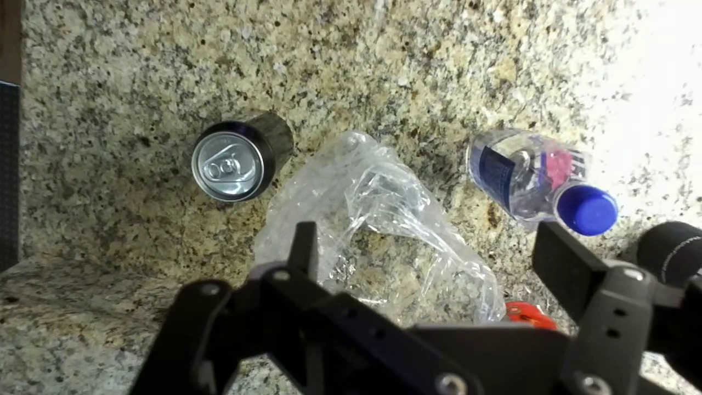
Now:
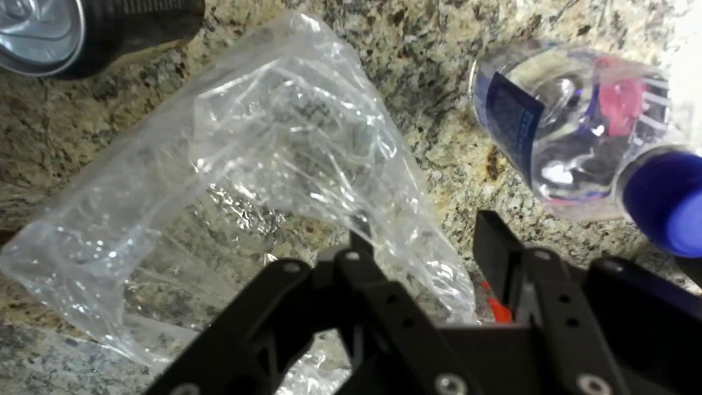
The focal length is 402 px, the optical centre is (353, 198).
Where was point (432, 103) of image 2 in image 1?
[444, 182]
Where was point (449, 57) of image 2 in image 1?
[450, 152]
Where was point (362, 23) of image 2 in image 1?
[391, 139]
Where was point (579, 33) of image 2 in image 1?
[529, 126]
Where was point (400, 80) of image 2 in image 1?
[420, 170]
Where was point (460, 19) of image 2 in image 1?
[453, 128]
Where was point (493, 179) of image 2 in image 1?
[495, 227]
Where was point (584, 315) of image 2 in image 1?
on the gripper
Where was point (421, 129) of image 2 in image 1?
[439, 200]
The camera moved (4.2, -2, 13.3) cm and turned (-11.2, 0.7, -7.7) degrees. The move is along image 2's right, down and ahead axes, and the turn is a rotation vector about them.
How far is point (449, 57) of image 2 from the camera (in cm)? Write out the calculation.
In image 1: (450, 152)
Lens distortion: small
With the camera's turn undone = (450, 152) rotated by (11.2, -0.7, 7.7) degrees = (459, 84)
Disparity in y = 84 - 57 = 27 px
Pixels from centre = 84 - 198 = -114 px
Depth = (focal length × move down - pixels from centre × move ahead) / disparity = (402 × (-2) - (-114) × 13.3) / 27 = (-804 - (-1516.2)) / 27 = 712.2 / 27 = 26.4 cm
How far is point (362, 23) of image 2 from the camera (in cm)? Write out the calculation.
In image 1: (391, 139)
Lens distortion: small
With the camera's turn undone = (391, 139) rotated by (11.2, -0.7, 7.7) degrees = (401, 61)
Disparity in x = 401 - 362 = 39 px
Pixels from centre = 401 - 353 = 48 px
Depth = (focal length × move right - pixels from centre × move ahead) / disparity = (402 × 4.2 - 48 × 13.3) / 39 = (1688.4 - 638.4) / 39 = 1050 / 39 = 26.9 cm
